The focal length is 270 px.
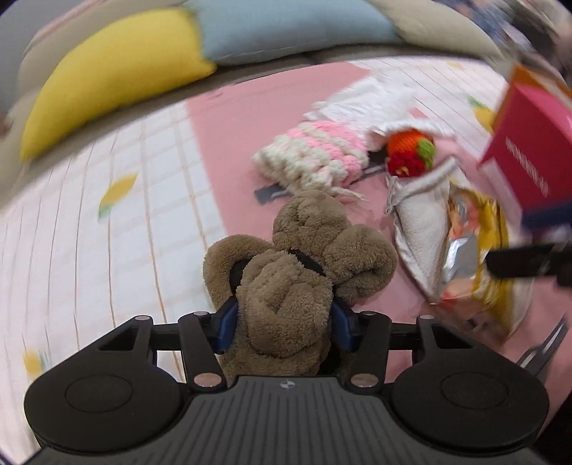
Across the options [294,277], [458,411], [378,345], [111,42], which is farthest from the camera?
[111,42]

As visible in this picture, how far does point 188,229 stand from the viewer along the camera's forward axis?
22.2 centimetres

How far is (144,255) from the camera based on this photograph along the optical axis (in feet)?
0.690

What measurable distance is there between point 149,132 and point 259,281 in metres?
0.305

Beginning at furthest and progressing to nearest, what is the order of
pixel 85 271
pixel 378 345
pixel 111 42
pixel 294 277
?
pixel 111 42, pixel 85 271, pixel 294 277, pixel 378 345

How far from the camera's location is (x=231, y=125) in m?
0.297

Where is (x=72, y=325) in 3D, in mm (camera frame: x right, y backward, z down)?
(-198, -176, 80)

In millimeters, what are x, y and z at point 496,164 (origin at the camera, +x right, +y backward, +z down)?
(218, -206, -78)

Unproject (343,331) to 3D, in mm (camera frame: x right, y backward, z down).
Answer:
(23, -103, 38)

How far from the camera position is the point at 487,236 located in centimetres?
13.7

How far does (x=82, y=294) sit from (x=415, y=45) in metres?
0.747

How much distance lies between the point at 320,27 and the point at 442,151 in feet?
1.162

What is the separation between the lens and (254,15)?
34.6 centimetres

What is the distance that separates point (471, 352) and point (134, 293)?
0.224 m

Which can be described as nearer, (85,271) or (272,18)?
(85,271)

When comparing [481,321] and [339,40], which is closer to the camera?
[481,321]

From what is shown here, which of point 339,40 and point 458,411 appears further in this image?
point 339,40

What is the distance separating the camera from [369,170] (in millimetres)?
243

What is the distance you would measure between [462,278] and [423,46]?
23.84 inches

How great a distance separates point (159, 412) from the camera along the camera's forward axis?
45mm

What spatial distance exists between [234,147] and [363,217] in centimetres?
15.7

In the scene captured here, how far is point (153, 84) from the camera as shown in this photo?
342mm

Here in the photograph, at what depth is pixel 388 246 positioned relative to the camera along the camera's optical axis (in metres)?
0.140
